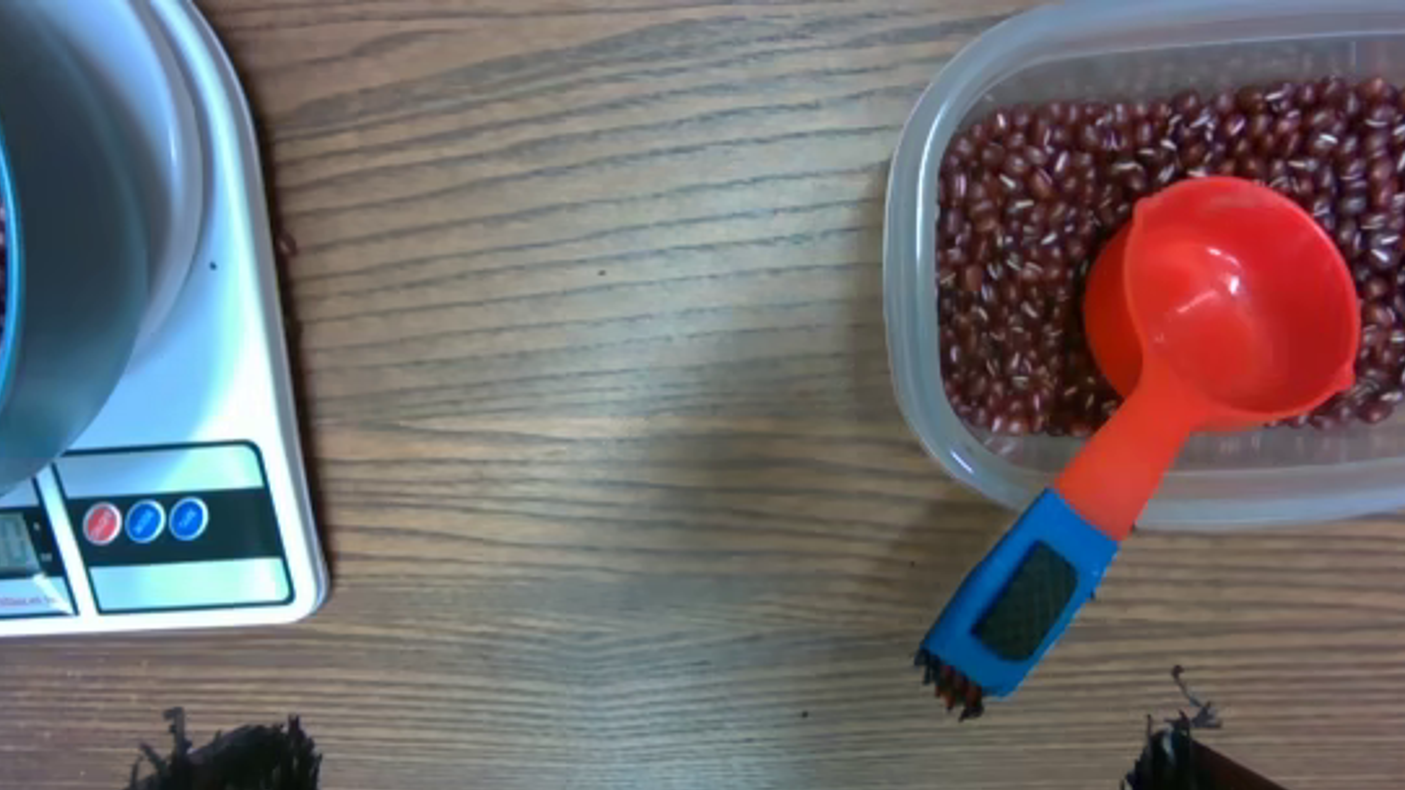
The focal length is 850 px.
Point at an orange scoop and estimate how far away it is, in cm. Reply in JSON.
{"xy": [1219, 276], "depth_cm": 22.3}
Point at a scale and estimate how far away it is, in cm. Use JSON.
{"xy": [151, 536], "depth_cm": 26.5}
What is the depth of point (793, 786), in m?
0.291
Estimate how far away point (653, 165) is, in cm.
25.8
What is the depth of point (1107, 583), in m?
0.274
